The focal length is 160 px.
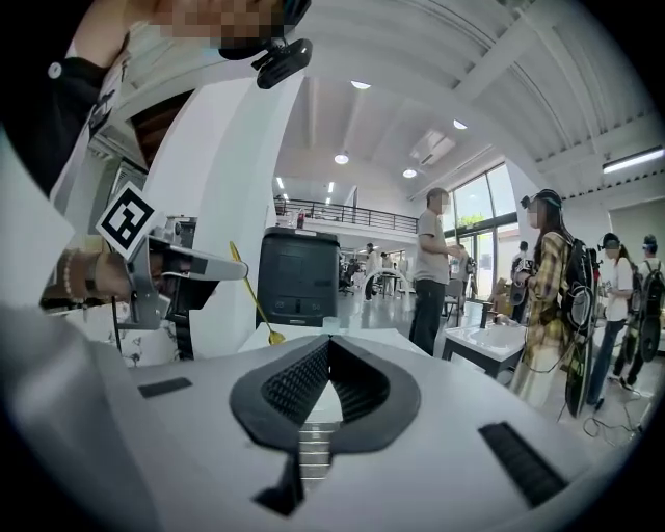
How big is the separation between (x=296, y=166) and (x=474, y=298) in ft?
23.842

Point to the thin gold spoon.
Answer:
[251, 294]

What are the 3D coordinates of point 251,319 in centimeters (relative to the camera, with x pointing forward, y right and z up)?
(69.1, -39.5, -29.1)

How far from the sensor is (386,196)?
6.015 metres

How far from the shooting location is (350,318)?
670 mm

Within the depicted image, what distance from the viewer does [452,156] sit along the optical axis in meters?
3.818

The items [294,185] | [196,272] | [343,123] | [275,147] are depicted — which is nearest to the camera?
[196,272]

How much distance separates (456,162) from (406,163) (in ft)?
6.115

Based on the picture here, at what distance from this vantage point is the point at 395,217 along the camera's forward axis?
6110 millimetres

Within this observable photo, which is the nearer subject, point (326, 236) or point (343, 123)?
point (326, 236)

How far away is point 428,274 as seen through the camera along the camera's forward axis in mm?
1109

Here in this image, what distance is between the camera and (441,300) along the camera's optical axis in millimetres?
1061

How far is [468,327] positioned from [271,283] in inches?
52.09

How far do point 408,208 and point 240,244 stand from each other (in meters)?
7.013

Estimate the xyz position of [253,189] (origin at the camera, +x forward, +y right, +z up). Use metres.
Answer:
(0.571, -0.327, 0.290)

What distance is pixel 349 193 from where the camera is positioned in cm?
639.4

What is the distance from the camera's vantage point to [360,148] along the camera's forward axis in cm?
490.5

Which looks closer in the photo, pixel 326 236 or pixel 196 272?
pixel 196 272
